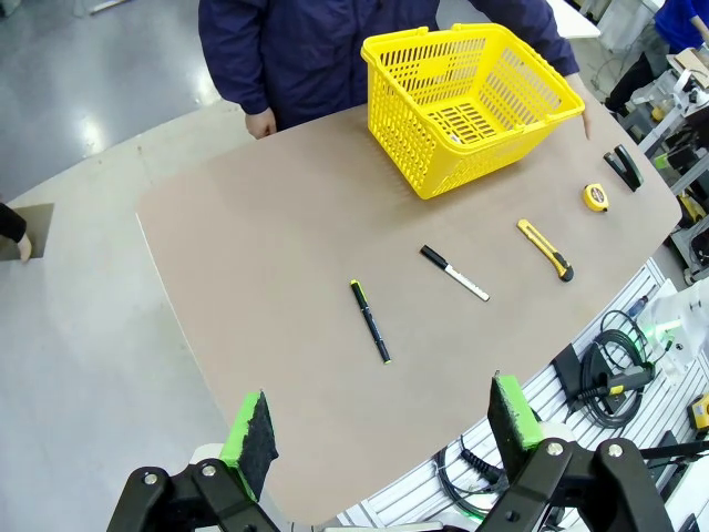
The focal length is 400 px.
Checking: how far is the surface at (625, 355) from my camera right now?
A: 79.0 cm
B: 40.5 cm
A
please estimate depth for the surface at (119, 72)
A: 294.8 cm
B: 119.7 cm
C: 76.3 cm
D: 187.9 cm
D
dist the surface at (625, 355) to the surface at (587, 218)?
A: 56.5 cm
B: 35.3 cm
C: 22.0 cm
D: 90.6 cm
B
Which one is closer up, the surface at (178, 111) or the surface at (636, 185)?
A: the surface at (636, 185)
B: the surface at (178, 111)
A
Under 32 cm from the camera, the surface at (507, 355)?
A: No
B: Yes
A
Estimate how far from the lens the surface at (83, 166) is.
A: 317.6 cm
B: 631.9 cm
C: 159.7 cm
C
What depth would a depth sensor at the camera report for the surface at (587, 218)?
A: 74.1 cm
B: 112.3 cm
A
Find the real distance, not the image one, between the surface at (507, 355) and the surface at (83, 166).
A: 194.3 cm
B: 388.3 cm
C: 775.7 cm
A
